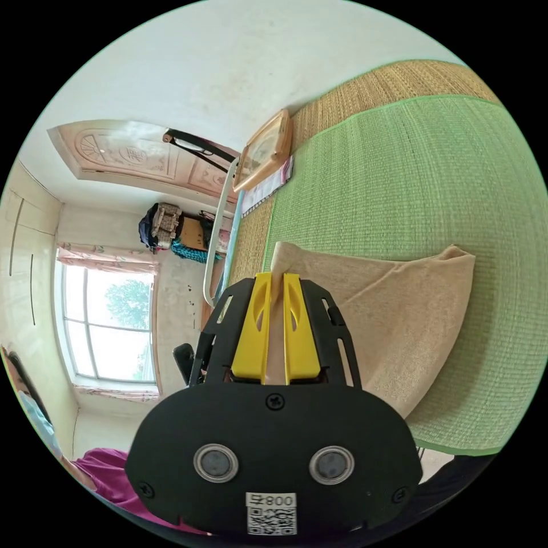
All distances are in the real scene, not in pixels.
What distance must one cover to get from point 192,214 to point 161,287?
1.58 meters

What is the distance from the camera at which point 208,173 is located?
4.543ft

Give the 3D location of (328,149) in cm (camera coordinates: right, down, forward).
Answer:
(17.2, -42.9, 41.4)

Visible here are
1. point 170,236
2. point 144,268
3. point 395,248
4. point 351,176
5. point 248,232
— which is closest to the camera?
point 395,248

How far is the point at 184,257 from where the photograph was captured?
8.866ft

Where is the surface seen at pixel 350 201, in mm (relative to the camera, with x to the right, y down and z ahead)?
(187, -198, 357)

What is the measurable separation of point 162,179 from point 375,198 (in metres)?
2.23

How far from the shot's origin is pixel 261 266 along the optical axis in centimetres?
64.1

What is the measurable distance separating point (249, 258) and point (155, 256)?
2799mm

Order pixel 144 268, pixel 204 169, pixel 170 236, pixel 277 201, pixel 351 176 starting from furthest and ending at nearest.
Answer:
pixel 144 268 → pixel 170 236 → pixel 204 169 → pixel 277 201 → pixel 351 176

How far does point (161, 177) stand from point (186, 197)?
440 millimetres

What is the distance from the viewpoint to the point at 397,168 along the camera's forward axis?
0.25 m

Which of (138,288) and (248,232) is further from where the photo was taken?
(138,288)

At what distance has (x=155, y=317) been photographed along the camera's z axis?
2704mm

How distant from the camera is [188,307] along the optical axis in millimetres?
3042

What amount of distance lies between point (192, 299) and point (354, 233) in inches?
133.21

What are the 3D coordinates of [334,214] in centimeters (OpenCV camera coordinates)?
(15.6, -17.3, 39.4)

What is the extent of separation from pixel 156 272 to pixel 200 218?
53.78 inches

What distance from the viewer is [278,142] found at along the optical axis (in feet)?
1.71

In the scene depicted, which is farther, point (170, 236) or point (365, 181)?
point (170, 236)

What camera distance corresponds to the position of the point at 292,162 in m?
0.55

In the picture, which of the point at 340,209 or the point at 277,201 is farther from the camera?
the point at 277,201

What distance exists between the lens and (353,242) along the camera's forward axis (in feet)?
1.14
